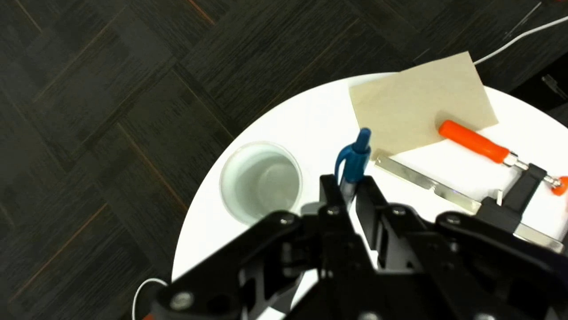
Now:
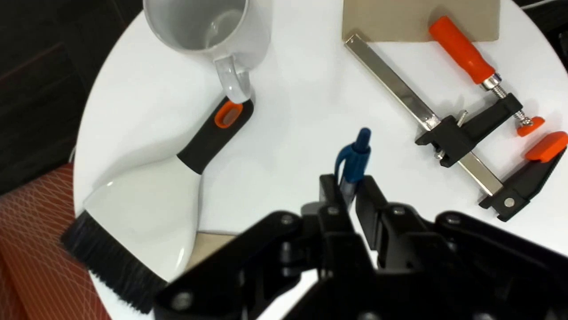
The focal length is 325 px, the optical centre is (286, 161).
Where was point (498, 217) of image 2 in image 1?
out of view
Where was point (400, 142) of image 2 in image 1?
hidden
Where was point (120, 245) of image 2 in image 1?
out of view
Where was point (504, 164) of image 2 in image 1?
[558, 225]
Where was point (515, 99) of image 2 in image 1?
[537, 167]
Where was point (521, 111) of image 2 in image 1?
[547, 175]
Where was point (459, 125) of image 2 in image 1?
[498, 203]
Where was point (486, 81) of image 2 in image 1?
[506, 159]
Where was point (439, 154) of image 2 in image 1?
hidden
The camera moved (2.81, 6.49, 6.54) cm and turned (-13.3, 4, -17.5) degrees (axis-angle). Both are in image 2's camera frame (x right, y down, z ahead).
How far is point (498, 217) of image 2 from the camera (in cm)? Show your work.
In image 1: out of view, so can't triangulate
Estimated depth ≈ 34.4 cm
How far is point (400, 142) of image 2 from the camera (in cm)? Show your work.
In image 1: hidden, so can't triangulate
Estimated depth ≈ 36.4 cm
